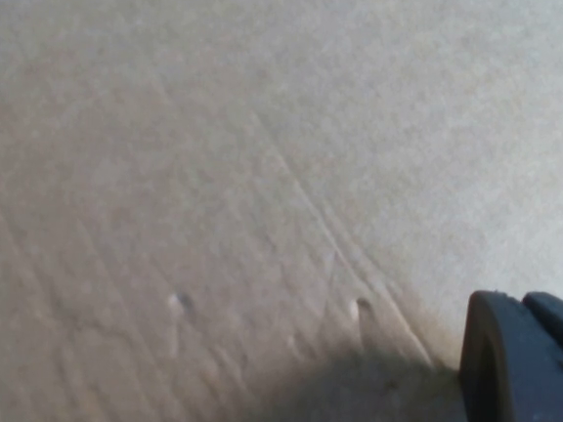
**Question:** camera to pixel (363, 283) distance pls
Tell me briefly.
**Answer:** It's 4.1 inches away.

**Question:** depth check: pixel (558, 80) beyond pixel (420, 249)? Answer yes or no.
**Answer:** yes

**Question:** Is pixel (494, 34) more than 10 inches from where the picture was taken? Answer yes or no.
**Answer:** no

